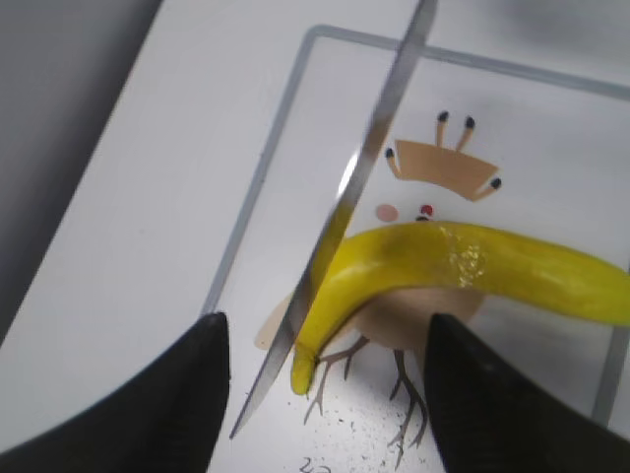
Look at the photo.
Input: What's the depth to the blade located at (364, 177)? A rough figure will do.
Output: 29 centimeters
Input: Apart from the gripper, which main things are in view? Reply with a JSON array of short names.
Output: ["yellow banana-like object", "long grey blade-like strip", "white board with a grey border and printed pictures"]
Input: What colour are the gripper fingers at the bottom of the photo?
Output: The gripper fingers are black.
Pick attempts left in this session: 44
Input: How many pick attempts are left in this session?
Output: There are 44 pick attempts left.
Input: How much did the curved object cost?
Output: Can't tell from the photo.
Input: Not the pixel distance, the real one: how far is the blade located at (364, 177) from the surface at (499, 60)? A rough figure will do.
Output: 11 centimeters
